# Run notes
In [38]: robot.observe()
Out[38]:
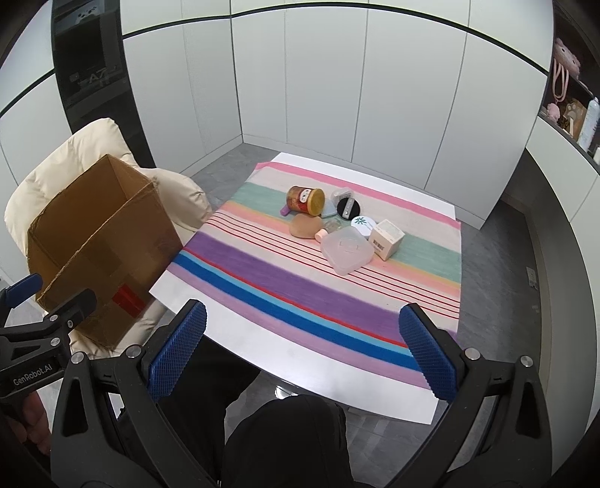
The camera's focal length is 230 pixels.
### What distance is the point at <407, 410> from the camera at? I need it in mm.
Approximately 240 millimeters

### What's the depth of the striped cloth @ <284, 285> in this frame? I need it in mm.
Approximately 387 millimeters

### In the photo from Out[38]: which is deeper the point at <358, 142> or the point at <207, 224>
The point at <358, 142>

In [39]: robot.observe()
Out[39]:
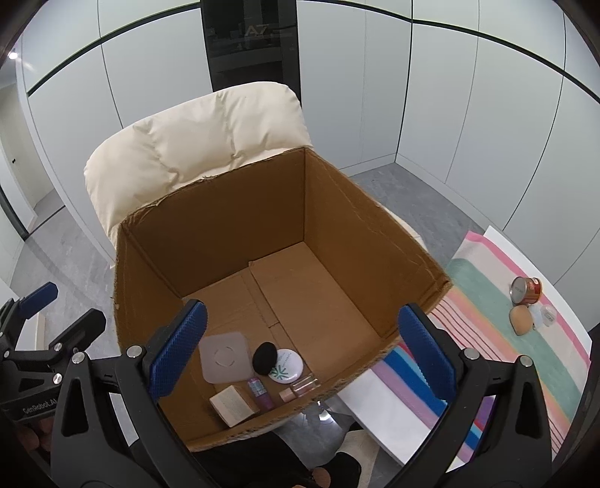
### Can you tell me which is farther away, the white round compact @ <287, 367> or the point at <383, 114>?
The point at <383, 114>

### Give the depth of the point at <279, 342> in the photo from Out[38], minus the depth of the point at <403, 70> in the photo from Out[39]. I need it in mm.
-672 millimeters

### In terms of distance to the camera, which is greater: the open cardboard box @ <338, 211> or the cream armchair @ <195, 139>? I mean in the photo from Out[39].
The cream armchair

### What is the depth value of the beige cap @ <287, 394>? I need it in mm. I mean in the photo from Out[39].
Approximately 269 millimeters

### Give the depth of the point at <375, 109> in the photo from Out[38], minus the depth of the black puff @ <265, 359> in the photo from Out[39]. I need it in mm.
725 millimeters

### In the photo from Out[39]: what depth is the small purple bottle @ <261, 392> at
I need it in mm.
Approximately 277 millimeters

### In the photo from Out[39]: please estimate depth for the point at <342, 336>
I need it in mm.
Approximately 348 millimeters

